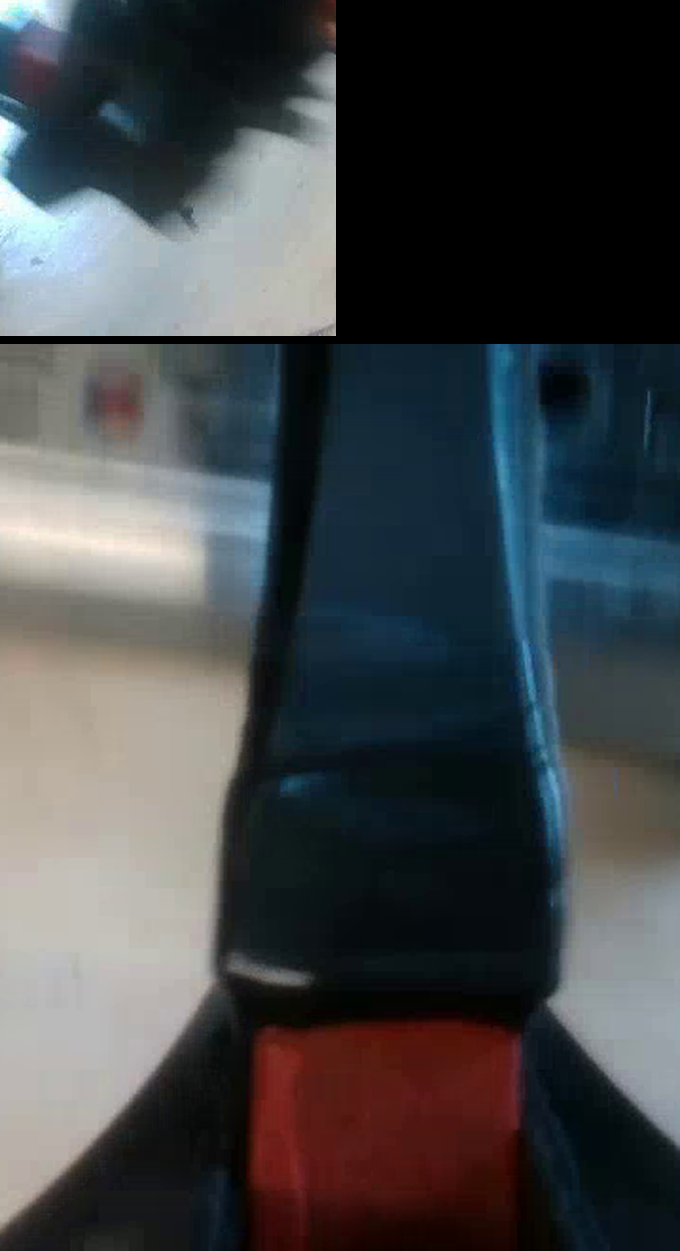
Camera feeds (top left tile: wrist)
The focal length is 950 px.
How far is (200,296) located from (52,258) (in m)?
0.067

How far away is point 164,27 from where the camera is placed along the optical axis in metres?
0.226

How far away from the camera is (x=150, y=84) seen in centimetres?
23.7

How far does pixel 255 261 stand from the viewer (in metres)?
0.427

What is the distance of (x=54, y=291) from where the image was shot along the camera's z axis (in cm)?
39.8

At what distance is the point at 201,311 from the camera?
39.8 centimetres

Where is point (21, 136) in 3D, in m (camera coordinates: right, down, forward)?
(-0.076, -0.017, 0.489)

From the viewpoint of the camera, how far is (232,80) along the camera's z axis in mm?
229

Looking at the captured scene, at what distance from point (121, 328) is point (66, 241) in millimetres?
59

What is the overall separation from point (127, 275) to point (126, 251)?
0.052ft

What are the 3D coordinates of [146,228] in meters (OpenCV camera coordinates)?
(-0.010, 0.028, 0.438)

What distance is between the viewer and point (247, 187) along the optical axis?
473 millimetres

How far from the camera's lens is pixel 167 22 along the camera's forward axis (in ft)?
0.738

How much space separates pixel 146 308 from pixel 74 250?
0.047m

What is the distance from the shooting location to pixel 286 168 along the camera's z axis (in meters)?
0.489

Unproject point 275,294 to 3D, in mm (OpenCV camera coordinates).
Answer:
(46, 55, 411)
